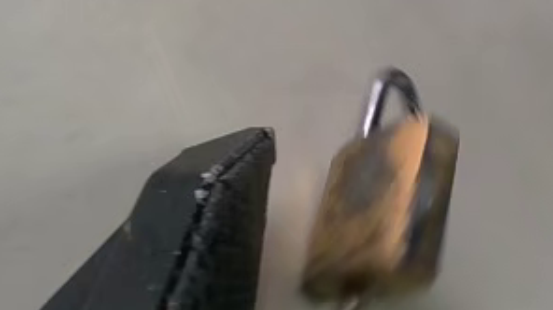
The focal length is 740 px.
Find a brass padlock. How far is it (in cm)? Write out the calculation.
Location: (376, 241)
Endpoints: (315, 225), (439, 260)
Span in pixels = √((439 − 315)² + (260 − 225)²) = 129 px
True span ≈ 1.9 cm
Depth = focal length × true span / span in pixels = 740 × 1.9 / 129 = 10.9 cm
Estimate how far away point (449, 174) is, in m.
0.109
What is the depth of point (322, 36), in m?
0.136
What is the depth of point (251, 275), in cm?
8.4
